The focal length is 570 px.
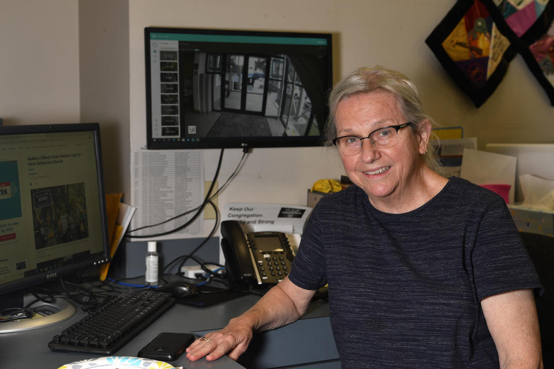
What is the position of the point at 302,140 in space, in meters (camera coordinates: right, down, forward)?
(0.10, -0.16, 2.11)

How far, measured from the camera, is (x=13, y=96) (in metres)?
2.15

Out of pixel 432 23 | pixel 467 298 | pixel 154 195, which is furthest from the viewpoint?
pixel 432 23

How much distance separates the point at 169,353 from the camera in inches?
48.1

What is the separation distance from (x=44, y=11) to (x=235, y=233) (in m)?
1.16

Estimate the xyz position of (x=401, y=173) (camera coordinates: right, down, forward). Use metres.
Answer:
(0.29, -0.03, 1.34)

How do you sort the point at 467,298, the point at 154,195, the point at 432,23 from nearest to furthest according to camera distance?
the point at 467,298 → the point at 154,195 → the point at 432,23

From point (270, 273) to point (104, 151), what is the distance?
0.80 meters

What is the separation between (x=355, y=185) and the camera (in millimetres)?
1505

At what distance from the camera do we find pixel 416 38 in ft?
7.61

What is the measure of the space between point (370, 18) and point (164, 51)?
0.84m

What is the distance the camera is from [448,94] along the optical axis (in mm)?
2449

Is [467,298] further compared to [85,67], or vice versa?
[85,67]

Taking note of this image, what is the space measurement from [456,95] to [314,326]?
4.42 ft

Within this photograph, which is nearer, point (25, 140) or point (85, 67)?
point (25, 140)

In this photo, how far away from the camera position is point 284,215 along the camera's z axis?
2062 mm

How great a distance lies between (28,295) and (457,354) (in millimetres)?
1202

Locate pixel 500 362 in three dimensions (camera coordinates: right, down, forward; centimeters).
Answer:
(48, 39, 122)

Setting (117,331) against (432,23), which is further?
(432,23)

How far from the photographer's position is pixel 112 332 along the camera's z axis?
4.28ft

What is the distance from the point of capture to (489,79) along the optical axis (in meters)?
2.50

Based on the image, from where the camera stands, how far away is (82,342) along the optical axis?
1252mm

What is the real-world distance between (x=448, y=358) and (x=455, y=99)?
1.48 metres
